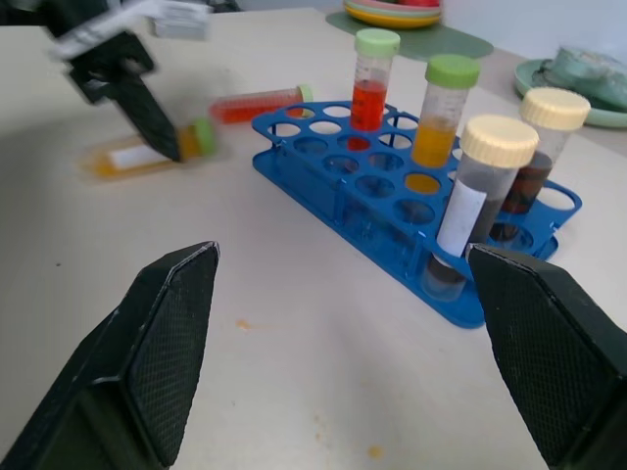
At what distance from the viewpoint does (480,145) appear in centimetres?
18.6

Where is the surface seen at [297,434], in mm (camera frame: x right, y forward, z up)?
(-6, 193, -99)

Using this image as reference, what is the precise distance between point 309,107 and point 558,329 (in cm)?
33.5

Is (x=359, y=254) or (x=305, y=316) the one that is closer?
(x=305, y=316)

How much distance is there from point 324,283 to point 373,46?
18.2cm

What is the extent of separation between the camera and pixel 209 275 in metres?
0.09

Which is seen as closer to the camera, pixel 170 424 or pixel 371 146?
pixel 170 424

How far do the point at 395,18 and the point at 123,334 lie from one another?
0.81 metres

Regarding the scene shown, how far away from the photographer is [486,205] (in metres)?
0.20

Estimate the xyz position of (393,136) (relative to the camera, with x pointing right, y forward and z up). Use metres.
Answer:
(0.074, 0.345, 0.089)

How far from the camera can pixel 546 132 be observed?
226mm

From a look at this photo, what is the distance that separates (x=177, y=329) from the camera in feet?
0.24

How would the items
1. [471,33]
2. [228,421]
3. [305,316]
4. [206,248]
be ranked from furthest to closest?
1. [471,33]
2. [305,316]
3. [228,421]
4. [206,248]

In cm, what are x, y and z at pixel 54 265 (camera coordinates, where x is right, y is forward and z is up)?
(-17.5, 26.3, -2.0)

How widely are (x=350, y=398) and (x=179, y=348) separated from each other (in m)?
0.16

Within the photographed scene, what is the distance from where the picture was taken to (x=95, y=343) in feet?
0.20

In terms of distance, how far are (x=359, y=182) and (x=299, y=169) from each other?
5.7cm

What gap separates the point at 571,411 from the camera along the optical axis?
0.06 metres

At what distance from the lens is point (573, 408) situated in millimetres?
63

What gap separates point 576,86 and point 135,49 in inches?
19.76

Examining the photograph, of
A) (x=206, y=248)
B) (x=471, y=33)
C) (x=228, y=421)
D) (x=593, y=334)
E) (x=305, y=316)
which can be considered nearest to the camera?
(x=593, y=334)

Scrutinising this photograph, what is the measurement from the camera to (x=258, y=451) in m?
0.19

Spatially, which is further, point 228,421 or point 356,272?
point 356,272
